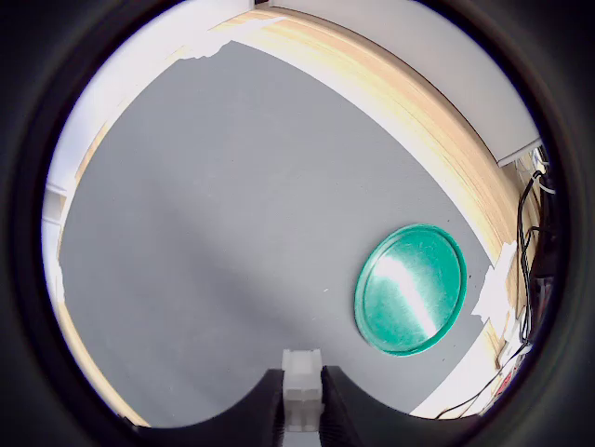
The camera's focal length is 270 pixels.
Q: What is the depth value of the point at (348, 114)?
A: 16.3 cm
Q: Is there a green lid in view?
A: Yes
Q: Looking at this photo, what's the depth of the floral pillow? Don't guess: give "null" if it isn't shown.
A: null
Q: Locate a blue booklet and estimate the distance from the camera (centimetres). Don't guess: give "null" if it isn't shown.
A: null
